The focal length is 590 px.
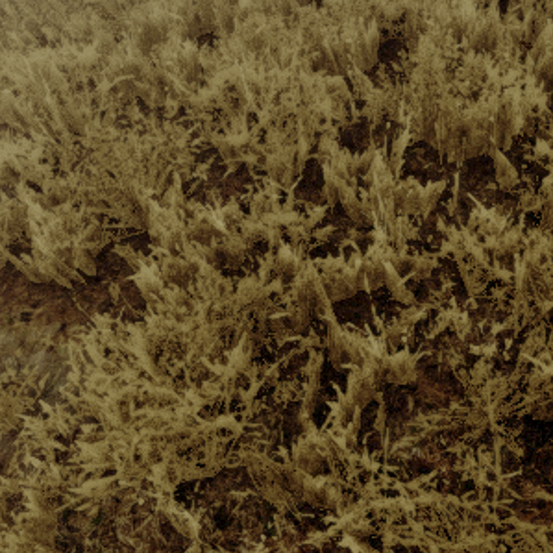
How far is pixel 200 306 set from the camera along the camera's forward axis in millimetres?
2144

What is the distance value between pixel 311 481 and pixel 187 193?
5.18 feet

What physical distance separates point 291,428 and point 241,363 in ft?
1.80

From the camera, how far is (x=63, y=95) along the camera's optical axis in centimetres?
345

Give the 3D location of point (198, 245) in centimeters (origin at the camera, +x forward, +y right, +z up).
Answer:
(276, -36, 16)

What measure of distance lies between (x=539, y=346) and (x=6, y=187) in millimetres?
3099

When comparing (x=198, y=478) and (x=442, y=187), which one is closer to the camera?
(x=198, y=478)

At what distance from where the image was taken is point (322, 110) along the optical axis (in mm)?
2710

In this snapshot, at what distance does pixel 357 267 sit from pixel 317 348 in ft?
1.33

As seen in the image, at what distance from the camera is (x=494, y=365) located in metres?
2.52

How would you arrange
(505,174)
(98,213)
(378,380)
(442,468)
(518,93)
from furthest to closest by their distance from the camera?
(98,213) → (505,174) → (518,93) → (378,380) → (442,468)

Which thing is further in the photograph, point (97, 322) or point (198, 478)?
point (97, 322)

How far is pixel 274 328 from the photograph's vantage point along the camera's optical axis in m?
2.72

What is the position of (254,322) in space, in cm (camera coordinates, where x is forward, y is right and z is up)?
(260, -10, -18)

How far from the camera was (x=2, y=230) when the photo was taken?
3.29 metres

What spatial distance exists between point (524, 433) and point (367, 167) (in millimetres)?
1409

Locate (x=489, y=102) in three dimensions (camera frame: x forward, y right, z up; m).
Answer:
(2.81, 1.04, 0.86)

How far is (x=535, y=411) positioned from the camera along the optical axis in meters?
2.40

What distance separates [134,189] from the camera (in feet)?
9.81

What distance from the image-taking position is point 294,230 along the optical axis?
267cm

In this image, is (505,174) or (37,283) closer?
(505,174)

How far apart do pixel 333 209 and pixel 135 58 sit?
5.40 ft

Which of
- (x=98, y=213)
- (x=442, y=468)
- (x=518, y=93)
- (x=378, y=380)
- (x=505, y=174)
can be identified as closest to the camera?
(x=442, y=468)
